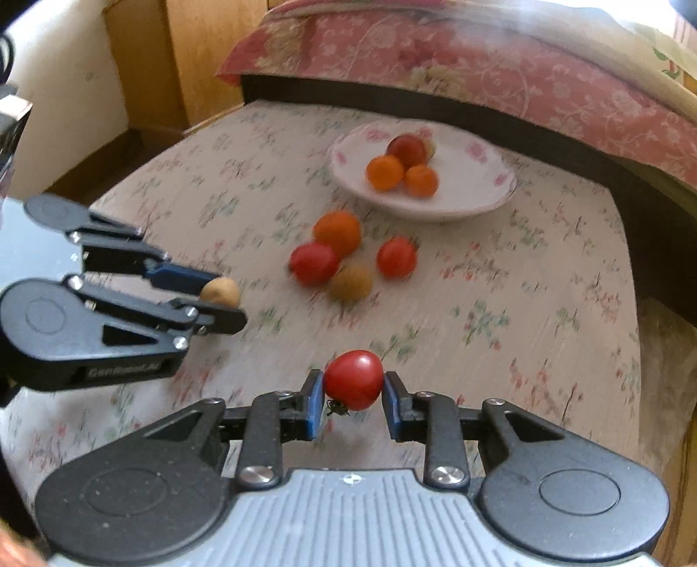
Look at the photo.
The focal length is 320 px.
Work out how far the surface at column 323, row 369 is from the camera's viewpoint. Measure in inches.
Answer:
approx. 7.6 in
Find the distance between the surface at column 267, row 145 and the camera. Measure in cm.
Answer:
approx. 36.5 cm
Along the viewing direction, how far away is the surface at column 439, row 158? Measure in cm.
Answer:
approx. 32.1 cm
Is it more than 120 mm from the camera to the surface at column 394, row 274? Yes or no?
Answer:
yes
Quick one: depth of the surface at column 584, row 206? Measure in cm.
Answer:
approx. 28.9 cm
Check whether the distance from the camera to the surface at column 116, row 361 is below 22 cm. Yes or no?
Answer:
yes
